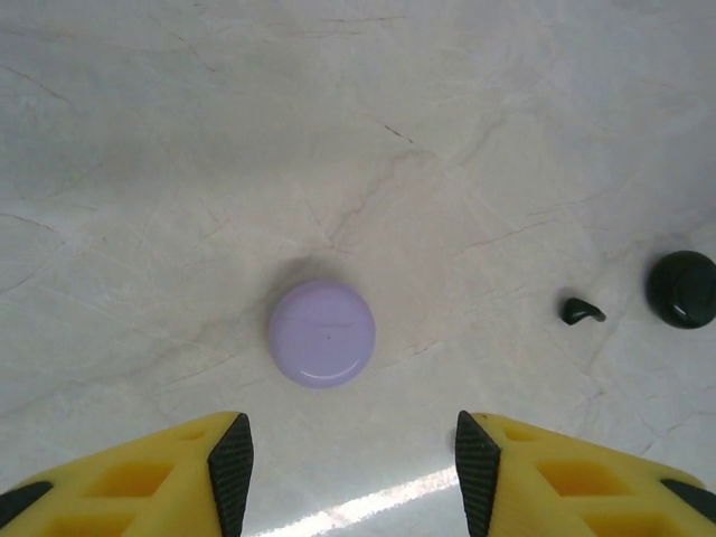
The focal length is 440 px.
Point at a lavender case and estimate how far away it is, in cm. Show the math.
Position in the image: (321, 333)
Edges: (267, 333), (375, 333)
Span in the image = 375 - 267 = 108 px
Real span ≈ 4.9 cm
Depth = focal length × real span / span in the image = 440 × 4.9 / 108 = 20.0 cm
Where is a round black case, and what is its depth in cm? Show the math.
Position in the image: (682, 289)
Edges: (680, 251), (680, 328)
Span in the image = 328 - 251 = 77 px
Real span ≈ 4.8 cm
Depth = focal length × real span / span in the image = 440 × 4.8 / 77 = 27.4 cm
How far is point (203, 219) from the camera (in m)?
0.20
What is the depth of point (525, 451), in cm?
7.1
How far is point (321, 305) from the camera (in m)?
0.19
